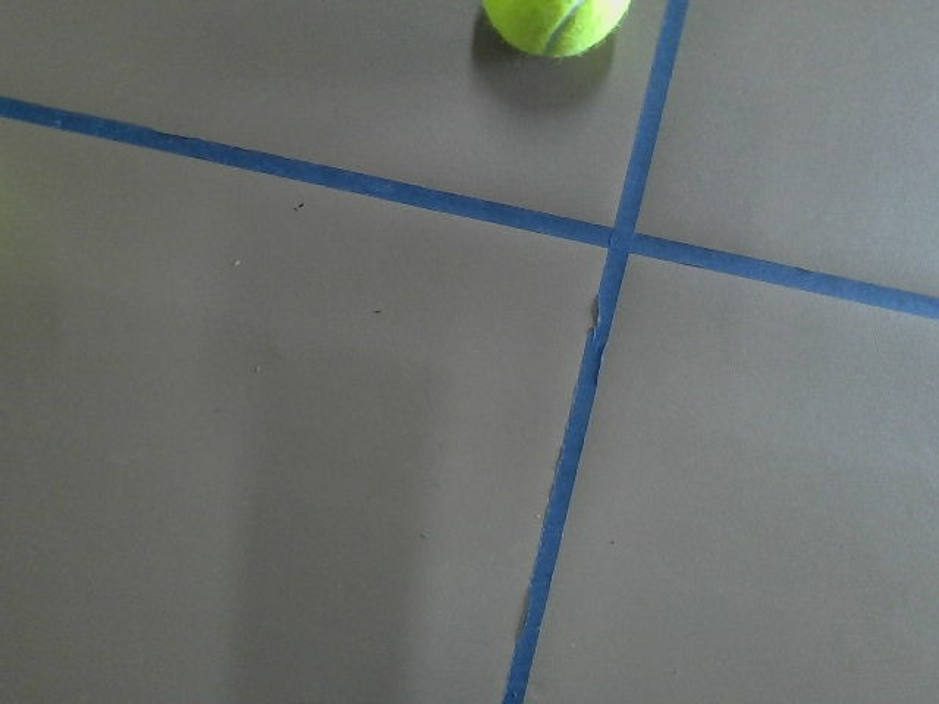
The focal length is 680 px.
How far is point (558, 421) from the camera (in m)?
0.34
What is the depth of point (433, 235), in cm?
33.6
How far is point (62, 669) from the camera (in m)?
0.35
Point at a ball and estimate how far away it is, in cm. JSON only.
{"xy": [546, 28], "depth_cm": 28.4}
